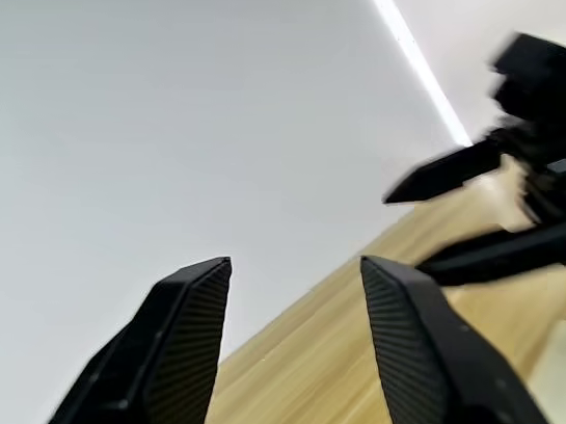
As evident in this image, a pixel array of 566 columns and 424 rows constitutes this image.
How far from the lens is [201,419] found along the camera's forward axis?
7.2cm

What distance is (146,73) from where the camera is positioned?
60.9cm

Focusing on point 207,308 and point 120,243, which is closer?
point 207,308

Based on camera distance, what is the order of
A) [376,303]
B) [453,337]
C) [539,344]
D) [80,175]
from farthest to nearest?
1. [80,175]
2. [539,344]
3. [376,303]
4. [453,337]

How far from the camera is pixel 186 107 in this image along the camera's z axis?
633 millimetres

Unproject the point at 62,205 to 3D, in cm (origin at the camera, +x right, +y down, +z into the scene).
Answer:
(-35.9, -1.0, 51.9)

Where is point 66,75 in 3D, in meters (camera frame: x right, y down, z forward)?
(-0.367, -0.232, 0.550)

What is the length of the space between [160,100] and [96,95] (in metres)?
0.105

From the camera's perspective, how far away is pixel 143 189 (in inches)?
22.69

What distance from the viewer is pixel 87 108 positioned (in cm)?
55.6

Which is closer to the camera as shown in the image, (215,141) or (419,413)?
(419,413)

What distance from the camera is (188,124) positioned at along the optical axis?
0.631 metres

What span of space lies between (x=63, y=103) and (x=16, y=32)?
0.433 ft

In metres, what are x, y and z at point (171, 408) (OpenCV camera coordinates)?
(-0.021, 0.038, 0.058)

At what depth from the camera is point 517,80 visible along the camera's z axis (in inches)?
7.33

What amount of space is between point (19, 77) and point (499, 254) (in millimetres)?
688

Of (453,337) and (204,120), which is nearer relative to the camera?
(453,337)

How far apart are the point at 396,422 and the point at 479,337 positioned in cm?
2.8

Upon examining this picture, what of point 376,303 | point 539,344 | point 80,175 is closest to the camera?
point 376,303

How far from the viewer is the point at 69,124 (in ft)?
1.771

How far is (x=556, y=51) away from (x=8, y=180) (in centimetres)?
65.9

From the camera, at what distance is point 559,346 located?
0.887ft

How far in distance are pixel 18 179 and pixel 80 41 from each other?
0.264m
